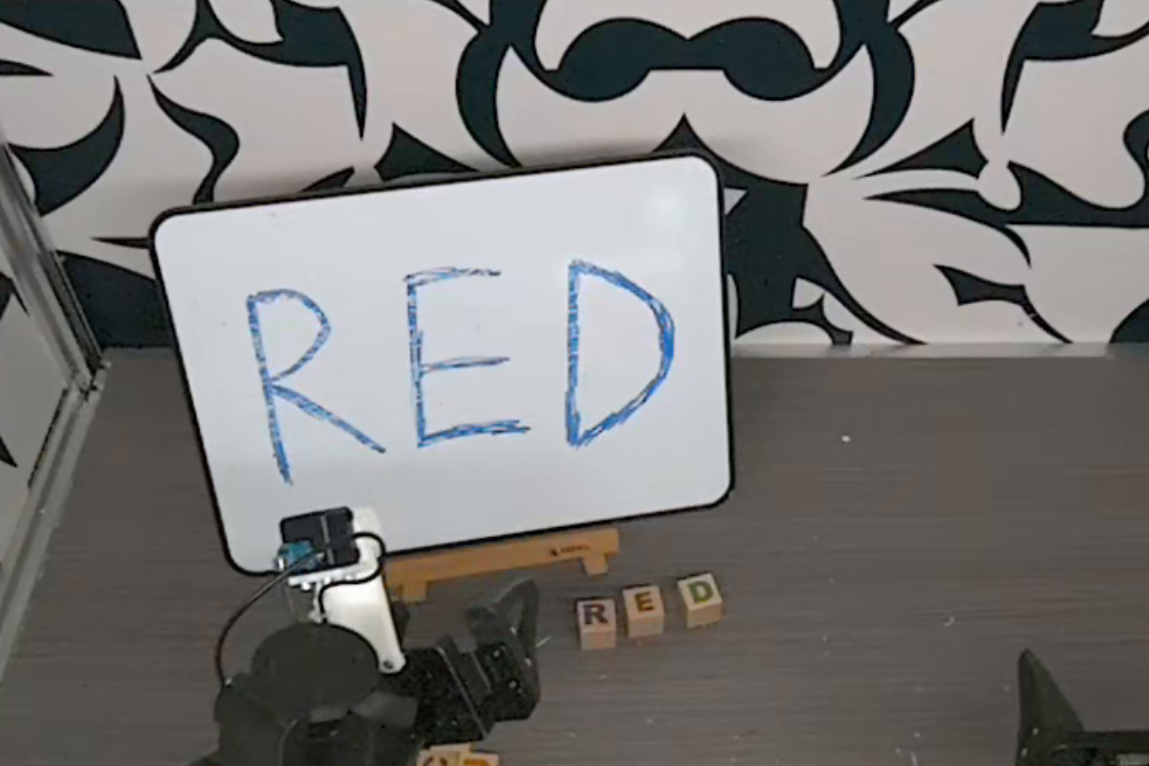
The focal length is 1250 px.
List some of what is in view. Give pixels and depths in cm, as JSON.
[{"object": "white board reading RED", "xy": [416, 368], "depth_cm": 95.3}, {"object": "wooden board stand", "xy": [595, 552], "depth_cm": 103.7}]
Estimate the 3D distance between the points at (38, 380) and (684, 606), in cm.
69.9
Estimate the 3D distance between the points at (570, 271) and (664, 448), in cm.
16.4
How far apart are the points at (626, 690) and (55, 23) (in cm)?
70.1
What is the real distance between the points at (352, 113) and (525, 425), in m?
0.320
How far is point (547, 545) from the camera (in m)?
1.020
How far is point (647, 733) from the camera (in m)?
0.977
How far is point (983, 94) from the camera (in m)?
1.067
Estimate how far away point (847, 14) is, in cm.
100.0
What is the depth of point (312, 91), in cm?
104.6
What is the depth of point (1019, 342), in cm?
126.5
